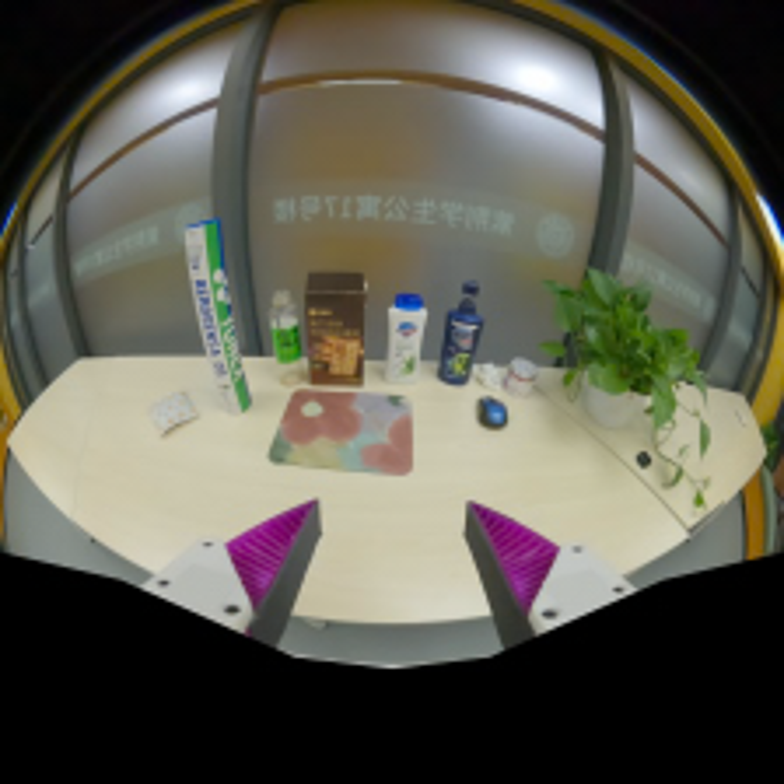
If the brown box at (337, 330) stays put, which way does the potted plant go to reach it, right or left?
Answer: left
Keeping the tall green-and-white box at (211, 316) where it is, which way must the small dark mouse be moved to reach it, right or left?
Answer: left
Is the green bottle at (288, 337) to the left or right of the white bottle at (407, 337) in the image?
Answer: left
To put the tall green-and-white box at (211, 316) where the blue bottle at (463, 334) is, should it go right or left in the photo?
Answer: right
From this view, does the brown box at (337, 330) appear wider than 5 centimetres? Answer yes or no.
Answer: yes
